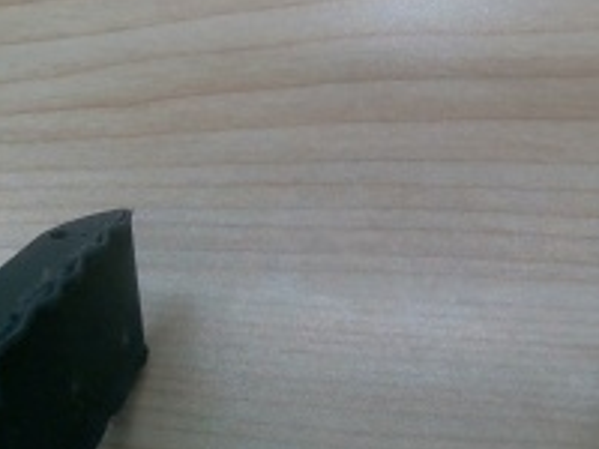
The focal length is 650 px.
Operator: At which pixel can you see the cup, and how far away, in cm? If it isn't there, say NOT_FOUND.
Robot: NOT_FOUND
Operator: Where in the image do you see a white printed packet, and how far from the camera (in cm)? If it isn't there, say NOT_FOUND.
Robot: NOT_FOUND
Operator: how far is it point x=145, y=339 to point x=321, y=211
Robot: Around 3.5 cm.
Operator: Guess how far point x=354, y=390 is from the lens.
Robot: Roughly 9.8 cm.
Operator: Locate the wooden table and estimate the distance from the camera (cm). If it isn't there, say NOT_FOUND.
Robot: x=321, y=40, 12.9 cm
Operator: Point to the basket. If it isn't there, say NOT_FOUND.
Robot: NOT_FOUND
